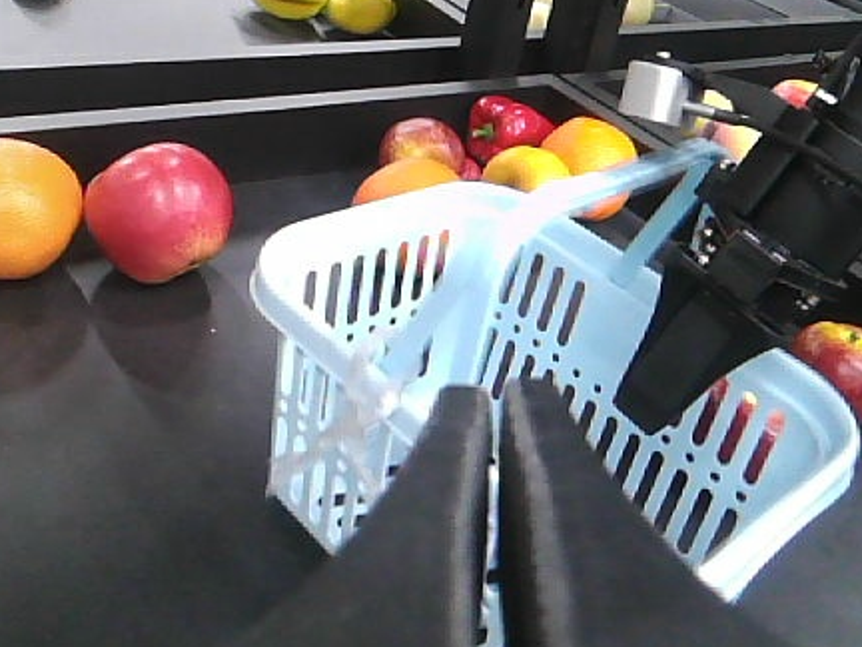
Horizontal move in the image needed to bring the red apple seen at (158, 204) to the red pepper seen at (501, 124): right.
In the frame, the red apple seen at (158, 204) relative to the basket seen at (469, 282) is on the left.
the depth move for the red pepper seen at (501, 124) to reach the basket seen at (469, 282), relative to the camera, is closer
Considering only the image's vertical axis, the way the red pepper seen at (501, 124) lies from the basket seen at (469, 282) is up.
